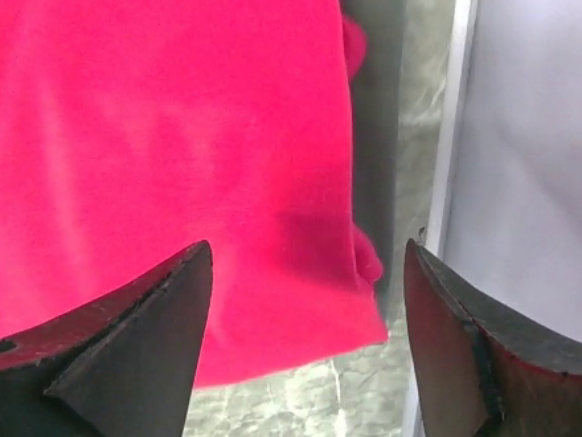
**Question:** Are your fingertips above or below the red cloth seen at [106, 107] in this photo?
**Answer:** below

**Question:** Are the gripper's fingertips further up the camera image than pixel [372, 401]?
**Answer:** yes

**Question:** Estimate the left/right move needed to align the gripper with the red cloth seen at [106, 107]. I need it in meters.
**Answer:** 0.074 to the left

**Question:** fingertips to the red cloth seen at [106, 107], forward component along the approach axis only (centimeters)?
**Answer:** 6.2

